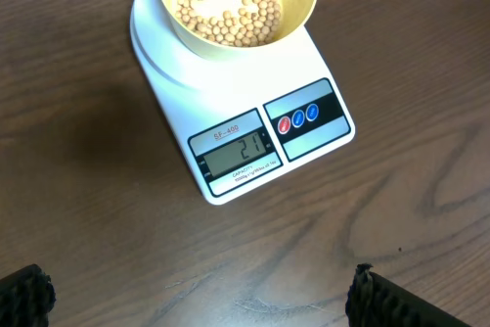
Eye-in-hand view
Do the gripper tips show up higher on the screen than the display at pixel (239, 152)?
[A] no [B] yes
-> A
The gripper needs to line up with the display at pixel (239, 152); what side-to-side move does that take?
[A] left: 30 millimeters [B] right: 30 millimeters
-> B
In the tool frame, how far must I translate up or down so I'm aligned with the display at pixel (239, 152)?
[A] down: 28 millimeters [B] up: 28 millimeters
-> A
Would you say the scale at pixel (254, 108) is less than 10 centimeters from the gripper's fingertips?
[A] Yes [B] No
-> B
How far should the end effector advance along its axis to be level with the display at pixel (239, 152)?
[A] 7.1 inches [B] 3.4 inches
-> A
